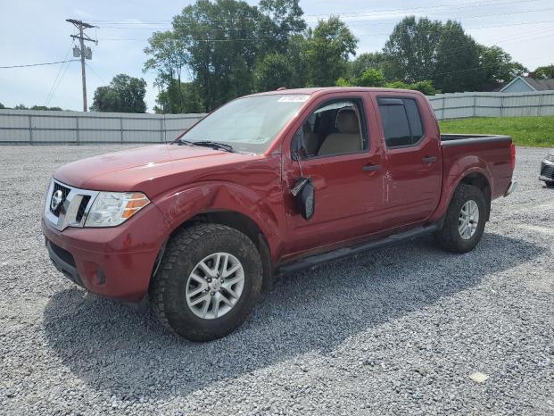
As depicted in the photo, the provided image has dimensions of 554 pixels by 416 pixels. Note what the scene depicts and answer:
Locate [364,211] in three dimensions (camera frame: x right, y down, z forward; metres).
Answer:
(0.81, 0.03, 4.17)

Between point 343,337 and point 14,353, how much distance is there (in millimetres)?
2304

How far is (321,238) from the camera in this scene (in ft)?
12.8

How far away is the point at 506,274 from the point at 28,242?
553 centimetres

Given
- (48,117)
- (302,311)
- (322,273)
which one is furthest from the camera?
(48,117)

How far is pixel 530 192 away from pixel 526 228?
3.37m

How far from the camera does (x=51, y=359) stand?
9.92 ft

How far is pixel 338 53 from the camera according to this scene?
5877 centimetres

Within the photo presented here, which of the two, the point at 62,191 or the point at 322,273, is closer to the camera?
the point at 62,191

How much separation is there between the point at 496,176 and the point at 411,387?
3.72 metres

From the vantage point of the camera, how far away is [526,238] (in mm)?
5953

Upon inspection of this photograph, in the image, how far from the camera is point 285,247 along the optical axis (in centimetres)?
369

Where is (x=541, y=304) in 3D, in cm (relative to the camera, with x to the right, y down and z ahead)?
(230, 84, 390)

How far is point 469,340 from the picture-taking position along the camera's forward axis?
3285mm

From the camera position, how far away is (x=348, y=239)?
4.17 metres

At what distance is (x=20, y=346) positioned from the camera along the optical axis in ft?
10.4

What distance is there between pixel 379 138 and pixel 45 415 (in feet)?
11.2

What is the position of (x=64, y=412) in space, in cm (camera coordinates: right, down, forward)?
(-117, 113, 249)

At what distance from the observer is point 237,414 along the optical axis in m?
2.50

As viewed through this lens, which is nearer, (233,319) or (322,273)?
(233,319)

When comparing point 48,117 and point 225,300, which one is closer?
point 225,300

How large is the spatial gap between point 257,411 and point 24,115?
2799 cm

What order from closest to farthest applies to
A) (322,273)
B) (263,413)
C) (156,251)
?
(263,413)
(156,251)
(322,273)
